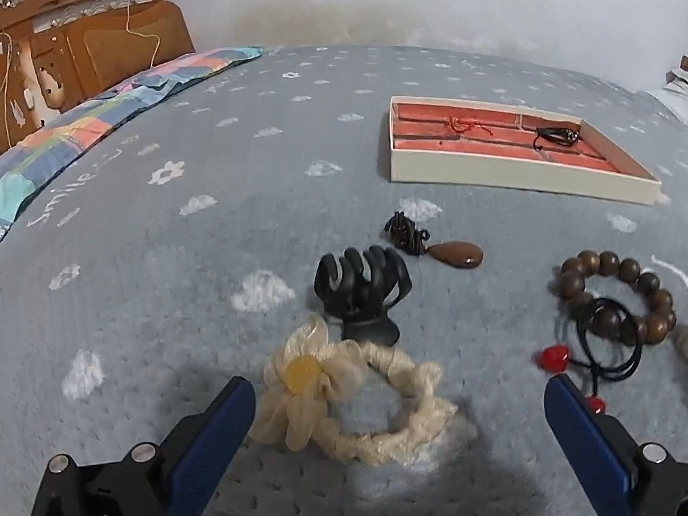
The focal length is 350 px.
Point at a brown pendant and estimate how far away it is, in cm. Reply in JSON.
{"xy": [455, 254], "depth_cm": 24.3}
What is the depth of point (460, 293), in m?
0.220
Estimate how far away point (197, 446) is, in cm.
6.9
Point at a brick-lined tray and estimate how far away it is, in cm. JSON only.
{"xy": [512, 174], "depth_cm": 32.9}
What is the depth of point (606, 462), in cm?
6.6
